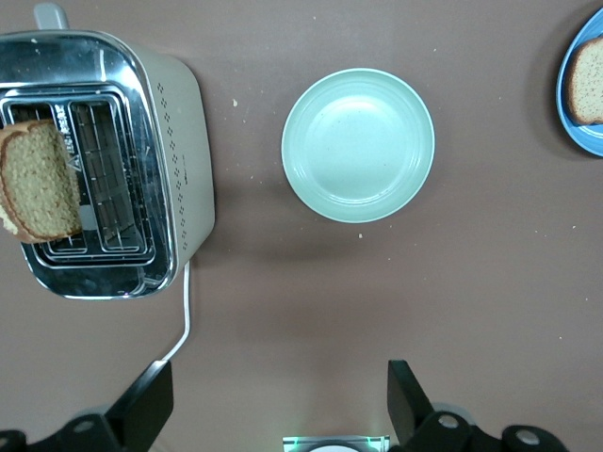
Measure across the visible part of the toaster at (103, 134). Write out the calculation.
Physical size: about 24.3 cm
Edge pixels: (91, 31), (124, 298)
Size in pixels = sqrt((124 - 91)^2 + (298 - 31)^2) = 269 px
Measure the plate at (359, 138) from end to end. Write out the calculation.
Physical size: about 19.8 cm
Edge pixels: (358, 69), (358, 222)
Size in pixels = 222 - 69 = 153 px
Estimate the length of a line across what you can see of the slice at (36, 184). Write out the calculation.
Physical size: about 10.5 cm
Edge pixels: (31, 120), (42, 241)
Size in pixels = sqrt((42 - 31)^2 + (241 - 120)^2) = 121 px
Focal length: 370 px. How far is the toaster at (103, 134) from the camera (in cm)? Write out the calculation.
Depth = focal length * physical size / size in pixels = 370 * 24.3 / 269 = 33.4 cm
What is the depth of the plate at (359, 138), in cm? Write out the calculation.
Depth = focal length * physical size / size in pixels = 370 * 19.8 / 153 = 47.9 cm
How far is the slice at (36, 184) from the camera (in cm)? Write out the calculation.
Depth = focal length * physical size / size in pixels = 370 * 10.5 / 121 = 32.1 cm
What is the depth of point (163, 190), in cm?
33.9
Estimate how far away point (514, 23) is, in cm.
44.8
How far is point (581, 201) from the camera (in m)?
0.519
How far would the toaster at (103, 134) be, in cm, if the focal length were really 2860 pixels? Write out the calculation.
Depth = focal length * physical size / size in pixels = 2860 * 24.3 / 269 = 258.4 cm
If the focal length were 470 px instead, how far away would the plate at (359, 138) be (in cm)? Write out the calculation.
Depth = focal length * physical size / size in pixels = 470 * 19.8 / 153 = 60.8 cm
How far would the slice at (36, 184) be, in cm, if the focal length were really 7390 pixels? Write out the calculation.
Depth = focal length * physical size / size in pixels = 7390 * 10.5 / 121 = 641.3 cm
